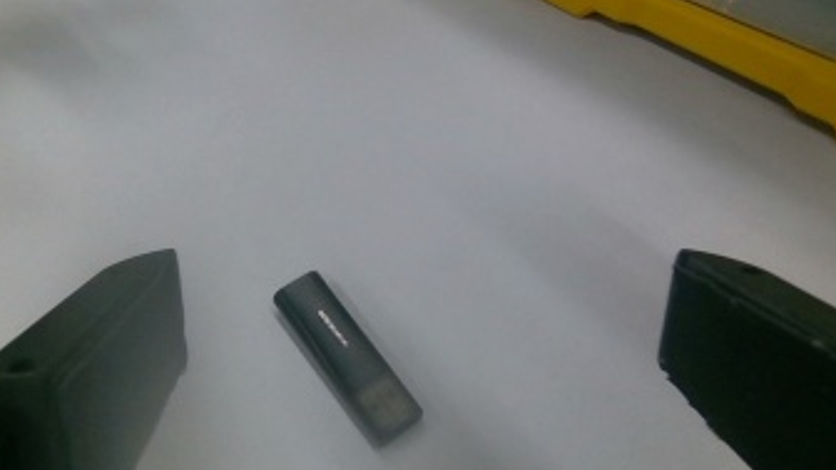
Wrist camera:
Between the white table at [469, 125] and the small dark grey USB stick, the one more in the foreground is the small dark grey USB stick.
The overall length of the small dark grey USB stick works out to 2.4 in.
The span of the small dark grey USB stick from edge to edge is 0.7 in.
Between the white table and the small dark grey USB stick at [347, 356], the distance is 5.0 in.
